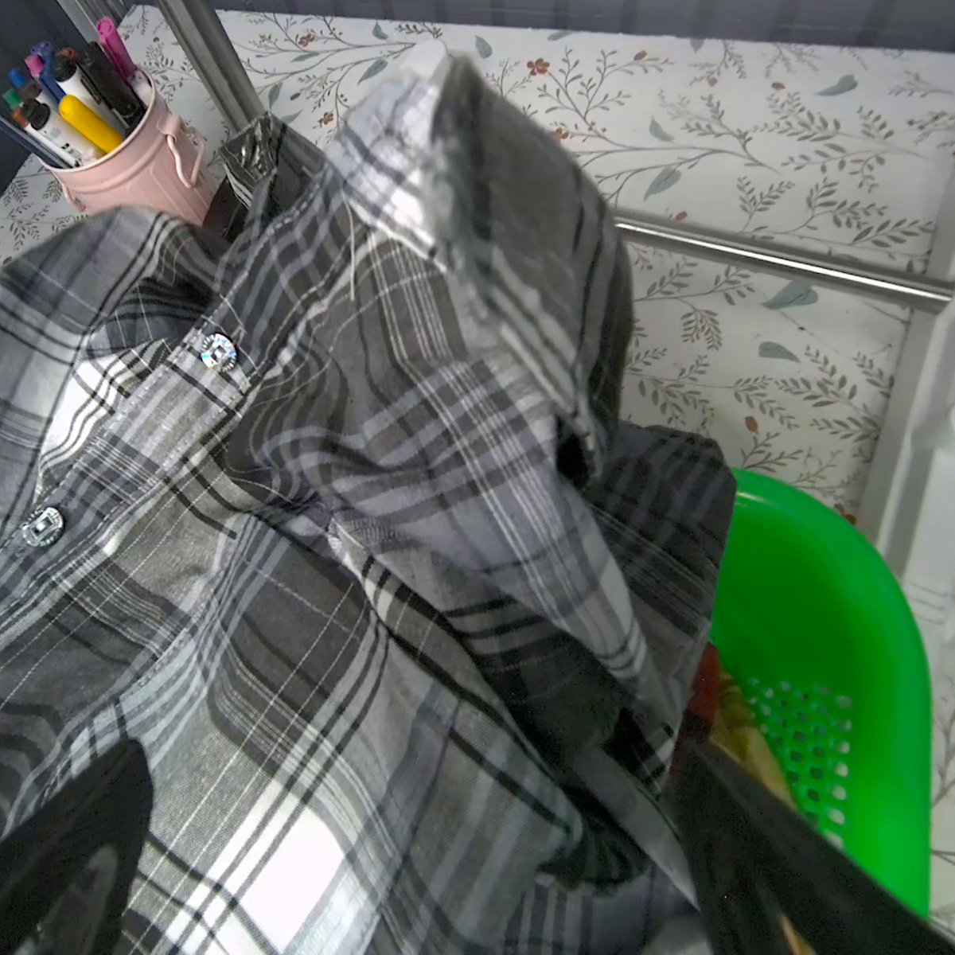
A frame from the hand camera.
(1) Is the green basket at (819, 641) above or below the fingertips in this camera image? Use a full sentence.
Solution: In the camera image, the green basket at (819, 641) is above the fingertips.
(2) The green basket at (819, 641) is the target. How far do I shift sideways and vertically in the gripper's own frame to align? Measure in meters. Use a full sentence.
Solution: To line the gripper up with the green basket at (819, 641) in its own frame, it should move 0.157 m right and 0.064 m down.
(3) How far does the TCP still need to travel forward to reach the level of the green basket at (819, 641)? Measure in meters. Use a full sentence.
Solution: Depth-wise, along the approach, the green basket at (819, 641) lies in front of the fingers by 0.100 m.
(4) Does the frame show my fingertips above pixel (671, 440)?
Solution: No.
